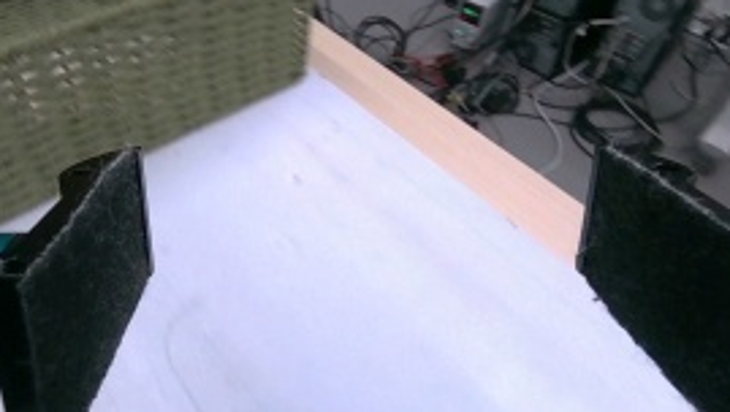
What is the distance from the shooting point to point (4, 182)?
0.333 meters

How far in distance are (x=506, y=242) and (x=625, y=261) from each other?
12.01 inches

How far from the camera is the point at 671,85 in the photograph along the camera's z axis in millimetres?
1704

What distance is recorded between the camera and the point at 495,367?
0.337m

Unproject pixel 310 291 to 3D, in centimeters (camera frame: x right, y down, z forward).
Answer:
(-3.3, 5.0, 35.2)

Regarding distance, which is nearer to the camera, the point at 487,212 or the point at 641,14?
the point at 487,212

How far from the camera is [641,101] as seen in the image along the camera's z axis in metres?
1.617

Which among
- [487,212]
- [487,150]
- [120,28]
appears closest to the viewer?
[120,28]

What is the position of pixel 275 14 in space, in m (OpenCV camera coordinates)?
(-0.065, -0.139, 0.414)

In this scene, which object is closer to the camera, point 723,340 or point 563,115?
point 723,340

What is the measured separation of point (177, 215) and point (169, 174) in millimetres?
39

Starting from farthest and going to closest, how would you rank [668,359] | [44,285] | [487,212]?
[487,212], [668,359], [44,285]

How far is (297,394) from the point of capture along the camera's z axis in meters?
0.311

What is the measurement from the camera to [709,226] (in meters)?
0.078

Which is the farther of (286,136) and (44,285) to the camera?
(286,136)

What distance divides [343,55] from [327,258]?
0.784 ft

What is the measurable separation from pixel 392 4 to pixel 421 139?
1.554m

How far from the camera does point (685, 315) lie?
0.084 metres

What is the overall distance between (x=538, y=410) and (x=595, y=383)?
39 mm

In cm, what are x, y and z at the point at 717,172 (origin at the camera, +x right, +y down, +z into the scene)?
(83.0, -8.5, 148.3)

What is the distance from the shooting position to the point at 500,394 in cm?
32.8

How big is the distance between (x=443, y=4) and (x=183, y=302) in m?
1.768

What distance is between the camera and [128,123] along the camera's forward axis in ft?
1.240
